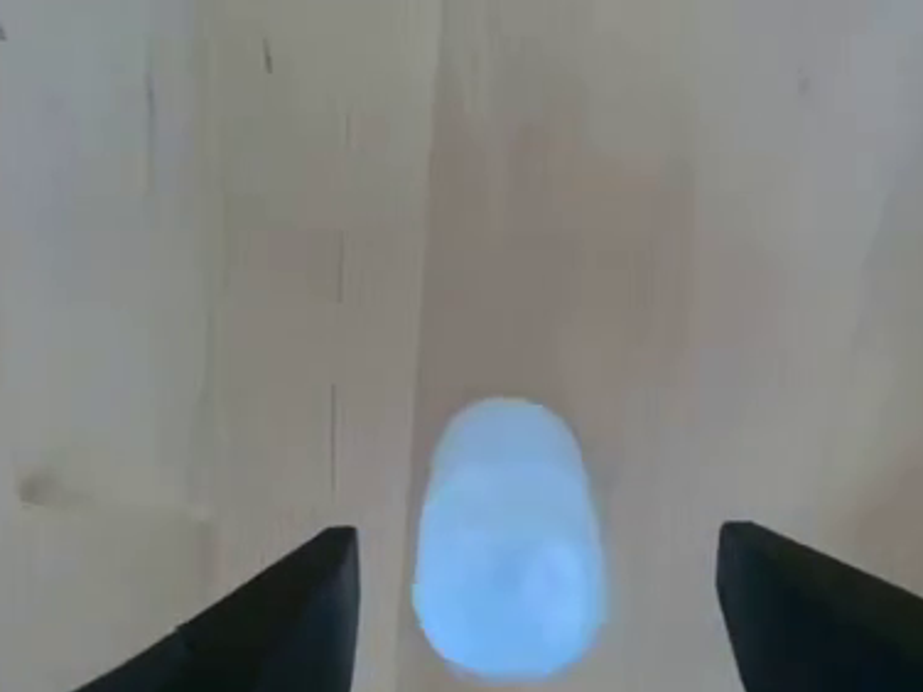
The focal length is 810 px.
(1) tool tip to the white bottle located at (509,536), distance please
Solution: approximately 2.0 centimeters
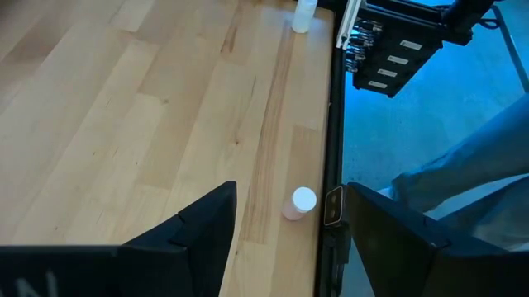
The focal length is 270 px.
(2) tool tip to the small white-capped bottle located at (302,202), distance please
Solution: approximately 18.3 centimeters
